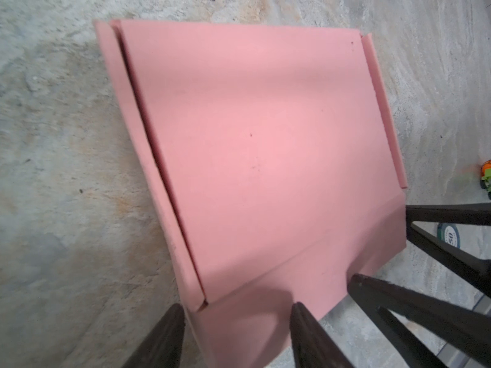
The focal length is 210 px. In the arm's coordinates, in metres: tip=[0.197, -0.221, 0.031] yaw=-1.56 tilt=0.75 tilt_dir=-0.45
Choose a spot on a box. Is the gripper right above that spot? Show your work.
Box: pixel (264, 143)
Spot straight below the gripper: (235, 315)
Gap right in the image: about 0.010 m
Gap up in the image: about 0.073 m
Image right, in the arm's axes = (cos(yaw), sin(yaw)) = (cos(-1.56), sin(-1.56)) = (0.011, -1.000)
Image up, in the arm's axes = (-sin(yaw), cos(yaw)) = (1.000, 0.011)
Move = gap right * image right + gap up * image up = 0.010 * (0.011, -1.000) + 0.073 * (1.000, 0.011) = (0.073, -0.009) m
Target = tip + move = (0.197, -0.221) + (0.073, -0.009) = (0.270, -0.230) m
Length of the move = sqrt(0.073^2 + (-0.009)^2) = 0.074 m
Lined up (within 0.02 m)? 0.074 >= 0.02, so no
